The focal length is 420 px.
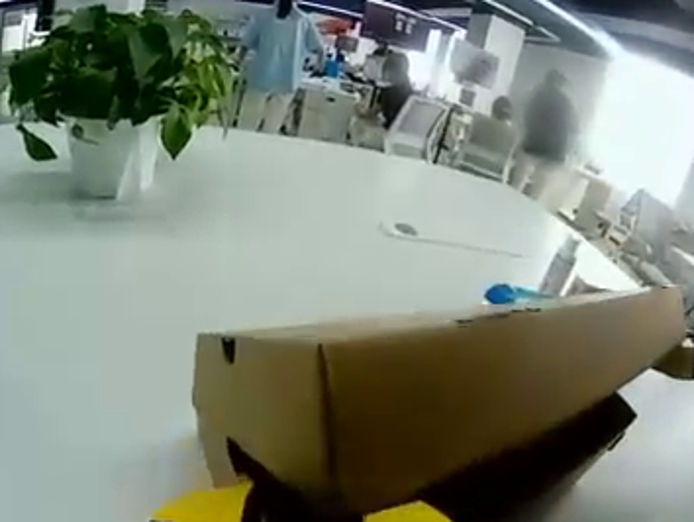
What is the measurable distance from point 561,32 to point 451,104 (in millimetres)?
3085

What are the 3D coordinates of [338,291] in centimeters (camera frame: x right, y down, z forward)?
(-1.0, 3.5, 47.0)

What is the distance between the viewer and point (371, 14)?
287.3cm

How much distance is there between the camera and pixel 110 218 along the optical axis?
0.492 metres

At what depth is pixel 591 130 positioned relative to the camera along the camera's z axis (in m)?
4.490

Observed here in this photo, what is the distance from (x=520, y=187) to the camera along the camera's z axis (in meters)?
3.491

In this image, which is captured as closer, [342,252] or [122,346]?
[122,346]

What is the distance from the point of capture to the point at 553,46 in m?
4.955

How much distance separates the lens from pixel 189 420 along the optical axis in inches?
10.43

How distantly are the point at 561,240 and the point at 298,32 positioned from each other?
2.196 metres

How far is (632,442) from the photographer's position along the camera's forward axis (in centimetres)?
35.4

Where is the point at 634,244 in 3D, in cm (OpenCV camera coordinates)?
(210.5, -17.1, 249.5)

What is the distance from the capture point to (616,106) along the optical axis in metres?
4.127

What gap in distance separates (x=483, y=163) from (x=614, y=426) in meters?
3.342

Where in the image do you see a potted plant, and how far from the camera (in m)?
[120, 81], 0.425 m

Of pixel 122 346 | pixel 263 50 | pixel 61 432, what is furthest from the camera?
pixel 263 50

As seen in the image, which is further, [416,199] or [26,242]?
[416,199]

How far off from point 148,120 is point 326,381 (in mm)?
548
